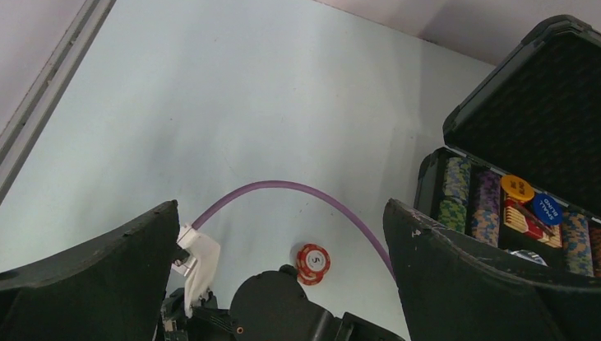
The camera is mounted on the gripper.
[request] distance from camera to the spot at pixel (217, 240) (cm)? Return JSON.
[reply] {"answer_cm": 44.0}
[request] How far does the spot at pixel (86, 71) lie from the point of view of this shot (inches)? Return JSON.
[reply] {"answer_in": 18.6}
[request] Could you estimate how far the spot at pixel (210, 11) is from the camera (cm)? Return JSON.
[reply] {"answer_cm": 58.5}
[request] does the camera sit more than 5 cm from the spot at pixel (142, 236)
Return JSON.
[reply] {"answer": true}
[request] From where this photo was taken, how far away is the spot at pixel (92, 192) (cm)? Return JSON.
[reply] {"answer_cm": 41.5}
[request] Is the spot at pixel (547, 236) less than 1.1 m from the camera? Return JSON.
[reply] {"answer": true}
